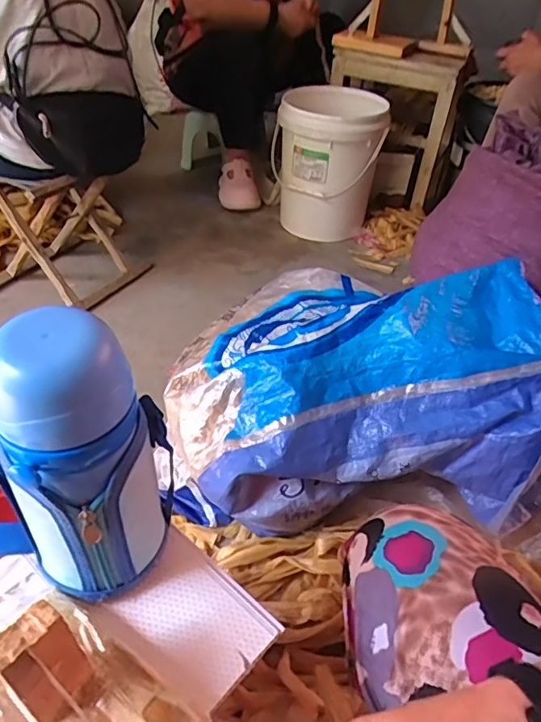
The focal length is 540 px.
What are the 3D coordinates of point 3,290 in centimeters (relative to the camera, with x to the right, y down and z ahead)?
(-63.7, -16.9, 128.9)

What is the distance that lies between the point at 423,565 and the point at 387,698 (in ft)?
0.341

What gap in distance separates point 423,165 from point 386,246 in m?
0.263

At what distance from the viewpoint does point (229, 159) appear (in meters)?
1.664

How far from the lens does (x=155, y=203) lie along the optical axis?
5.275 feet

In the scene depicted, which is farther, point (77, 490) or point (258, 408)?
point (258, 408)

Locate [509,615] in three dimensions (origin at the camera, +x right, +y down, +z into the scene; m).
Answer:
(0.172, 0.184, 0.390)

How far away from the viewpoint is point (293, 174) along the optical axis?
144.7cm

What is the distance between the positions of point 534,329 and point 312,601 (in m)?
0.454

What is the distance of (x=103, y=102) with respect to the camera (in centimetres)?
104.2

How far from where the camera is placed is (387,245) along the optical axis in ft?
4.930

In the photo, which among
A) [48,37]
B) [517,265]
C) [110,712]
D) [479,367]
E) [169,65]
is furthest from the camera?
[169,65]

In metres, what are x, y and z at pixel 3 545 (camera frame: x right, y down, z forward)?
(-0.206, 0.142, 0.416)

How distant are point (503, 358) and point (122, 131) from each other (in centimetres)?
86.2

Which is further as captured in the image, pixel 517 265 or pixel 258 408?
pixel 517 265

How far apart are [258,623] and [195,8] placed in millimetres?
1500

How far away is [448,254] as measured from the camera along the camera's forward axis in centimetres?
122.6

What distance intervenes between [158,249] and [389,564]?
1.212 m

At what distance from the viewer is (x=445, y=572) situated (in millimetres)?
402

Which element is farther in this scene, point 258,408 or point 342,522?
point 342,522

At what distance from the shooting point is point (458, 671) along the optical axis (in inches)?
14.81

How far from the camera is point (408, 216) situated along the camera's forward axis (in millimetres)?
1572

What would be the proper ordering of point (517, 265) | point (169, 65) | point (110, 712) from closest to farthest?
point (110, 712)
point (517, 265)
point (169, 65)
